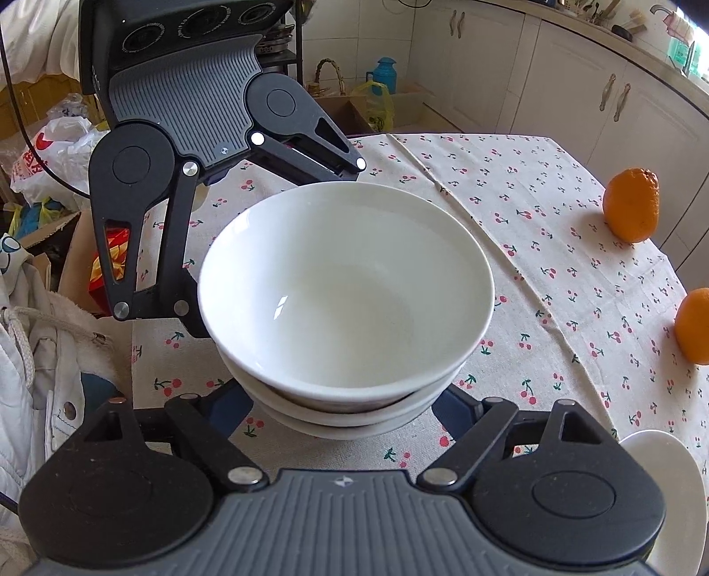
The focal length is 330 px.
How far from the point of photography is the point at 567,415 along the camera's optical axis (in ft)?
0.25

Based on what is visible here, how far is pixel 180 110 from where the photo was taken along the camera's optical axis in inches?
4.75

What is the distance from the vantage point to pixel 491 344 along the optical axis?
0.21 meters

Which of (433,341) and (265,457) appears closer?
(433,341)

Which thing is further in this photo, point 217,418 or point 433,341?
point 433,341

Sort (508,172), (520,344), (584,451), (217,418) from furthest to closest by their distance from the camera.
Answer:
(508,172) > (520,344) > (217,418) > (584,451)

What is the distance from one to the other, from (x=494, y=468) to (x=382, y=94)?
1.41m

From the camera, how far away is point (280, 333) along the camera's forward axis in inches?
5.62

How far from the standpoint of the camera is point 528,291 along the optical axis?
233 millimetres

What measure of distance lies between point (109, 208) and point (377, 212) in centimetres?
12.0

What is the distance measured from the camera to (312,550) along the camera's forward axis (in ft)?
0.12

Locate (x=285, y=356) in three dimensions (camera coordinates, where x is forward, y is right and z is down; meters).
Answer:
(0.136, -0.025, 0.022)

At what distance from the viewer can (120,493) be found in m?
0.04

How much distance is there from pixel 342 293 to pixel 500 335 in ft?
0.42

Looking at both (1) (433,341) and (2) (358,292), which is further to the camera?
(2) (358,292)

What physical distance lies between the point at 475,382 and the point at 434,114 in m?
1.71

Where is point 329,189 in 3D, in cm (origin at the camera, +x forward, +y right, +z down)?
(14.5, -0.7, -5.3)

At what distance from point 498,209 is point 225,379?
11.29 inches

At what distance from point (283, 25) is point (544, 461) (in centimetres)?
163.9

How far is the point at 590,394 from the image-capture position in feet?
0.61

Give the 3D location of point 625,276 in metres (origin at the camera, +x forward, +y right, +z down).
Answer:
(0.257, 0.302, -0.030)

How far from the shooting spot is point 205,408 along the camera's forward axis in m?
0.10

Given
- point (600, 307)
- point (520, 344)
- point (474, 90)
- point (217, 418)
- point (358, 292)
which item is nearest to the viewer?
point (217, 418)
